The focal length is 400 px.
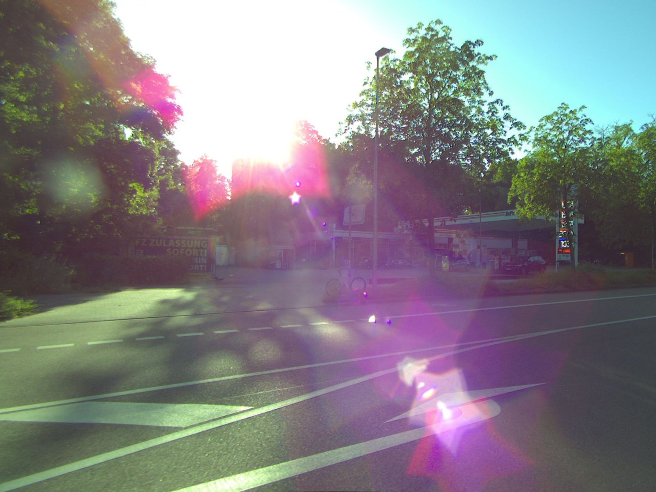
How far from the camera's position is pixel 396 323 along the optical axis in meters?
8.52

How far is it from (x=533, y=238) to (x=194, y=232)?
69.6 m

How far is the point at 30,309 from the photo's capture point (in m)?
10.5

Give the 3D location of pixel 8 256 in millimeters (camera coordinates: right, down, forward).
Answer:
(-10871, 349, 14097)

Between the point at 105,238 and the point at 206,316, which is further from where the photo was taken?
the point at 105,238

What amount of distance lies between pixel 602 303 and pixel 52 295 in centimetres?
1716

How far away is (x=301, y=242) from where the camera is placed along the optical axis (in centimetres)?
5164

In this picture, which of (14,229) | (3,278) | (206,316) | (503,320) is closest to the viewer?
(503,320)

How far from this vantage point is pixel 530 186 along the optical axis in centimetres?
2152

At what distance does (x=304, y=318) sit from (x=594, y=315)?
698cm

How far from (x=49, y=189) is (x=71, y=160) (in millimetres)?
2883

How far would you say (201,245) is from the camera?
26.7 m

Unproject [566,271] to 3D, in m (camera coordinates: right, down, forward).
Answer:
(12.45, 1.28, 20.75)

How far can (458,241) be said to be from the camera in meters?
55.4

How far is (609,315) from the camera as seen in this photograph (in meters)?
9.56

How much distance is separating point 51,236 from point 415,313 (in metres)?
17.6

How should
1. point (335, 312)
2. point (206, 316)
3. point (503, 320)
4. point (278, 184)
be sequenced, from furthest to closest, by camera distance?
point (278, 184)
point (335, 312)
point (206, 316)
point (503, 320)

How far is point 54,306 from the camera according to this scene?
10.9 meters

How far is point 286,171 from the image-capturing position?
199ft

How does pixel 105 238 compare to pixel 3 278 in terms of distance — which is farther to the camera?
pixel 105 238

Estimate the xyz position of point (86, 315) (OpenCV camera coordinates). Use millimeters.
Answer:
(-5806, 1598, 9876)

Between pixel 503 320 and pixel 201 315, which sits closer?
pixel 503 320

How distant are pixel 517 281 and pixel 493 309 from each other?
10.2m
